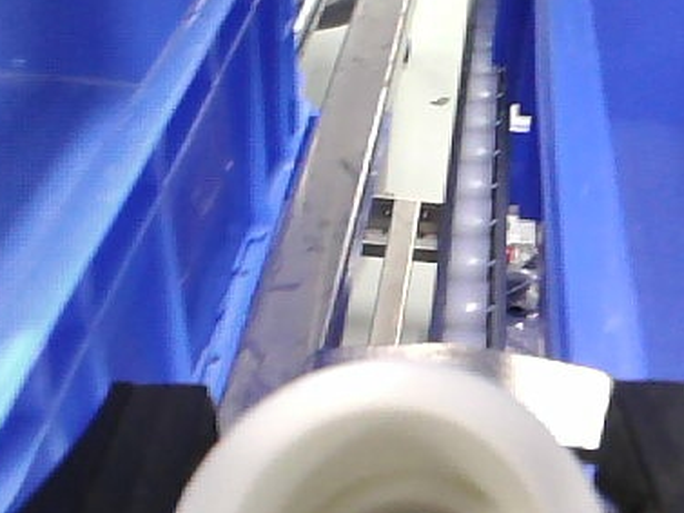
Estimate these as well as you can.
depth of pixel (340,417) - 3.8 inches.
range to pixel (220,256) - 15.8 inches.
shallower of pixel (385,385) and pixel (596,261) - Pixel (385,385).
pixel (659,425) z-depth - 3.9 inches.
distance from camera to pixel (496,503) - 3.7 inches.
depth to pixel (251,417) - 3.8 inches.
